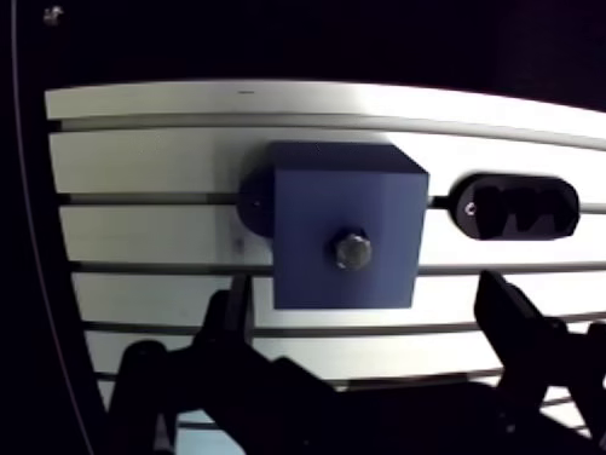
Imagine someone sliding the bolt over to the black oval holder at (x=512, y=208). Right or left, in the image?
a: right
b: left
a
In image coordinates, is the blue block at (x=346, y=226) located right or left of the black oval holder at (x=512, y=208)?
a: left
b: right
a
At a 4cm opening, is the bolt narrow enough for the gripper fingers?
a: Yes
b: No
a
